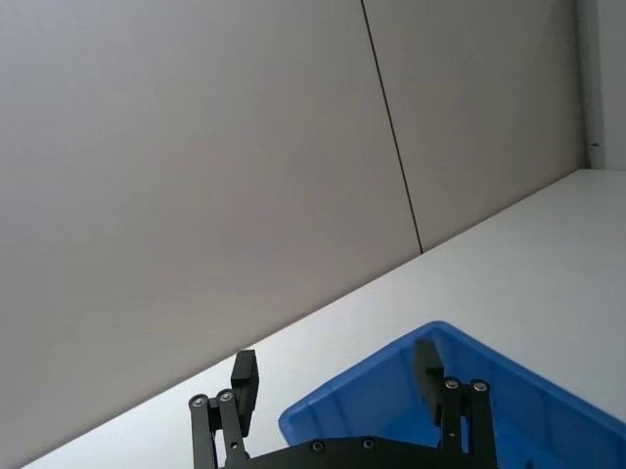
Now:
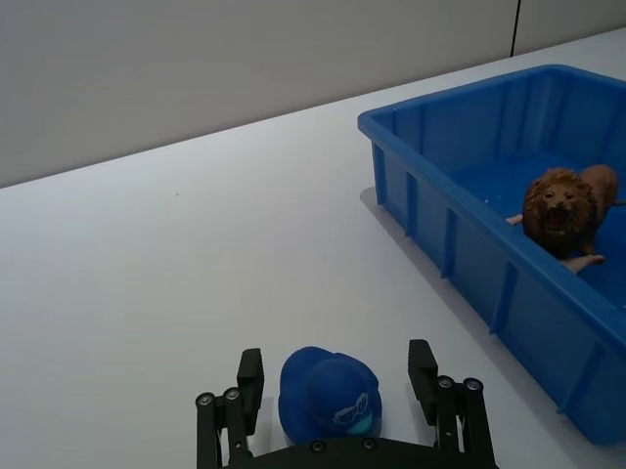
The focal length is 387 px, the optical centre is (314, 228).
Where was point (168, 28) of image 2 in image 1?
[121, 318]
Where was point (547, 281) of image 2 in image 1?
out of view
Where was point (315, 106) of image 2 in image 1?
[263, 340]
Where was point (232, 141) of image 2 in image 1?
[188, 404]
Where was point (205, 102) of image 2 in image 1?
[161, 365]
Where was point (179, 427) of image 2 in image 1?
out of view
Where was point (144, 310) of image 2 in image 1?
out of view
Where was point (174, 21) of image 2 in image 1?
[126, 312]
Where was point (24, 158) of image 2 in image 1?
out of view
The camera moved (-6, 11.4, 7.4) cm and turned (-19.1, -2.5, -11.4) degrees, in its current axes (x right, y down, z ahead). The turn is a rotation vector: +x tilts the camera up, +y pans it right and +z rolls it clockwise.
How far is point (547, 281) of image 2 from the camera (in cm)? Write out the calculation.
In image 1: out of view, so can't triangulate
Depth by eye ~ 13.1 cm
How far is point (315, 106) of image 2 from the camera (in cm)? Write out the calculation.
In image 1: (263, 340)
Lens distortion: small
Without the rotation = (263, 340) rotated by (19.1, 2.5, 11.4) degrees = (274, 199)
Shift in y = 199 - 106 = 93 px
Pixels from centre = 199 - 228 = -29 px
Depth = (focal length * move down - pixels from centre * move ahead) / shift = (387 * 11.4 - (-29) * 7.4) / 93 = (4411.8 - (-214.6)) / 93 = 4626.4 / 93 = 49.7 cm
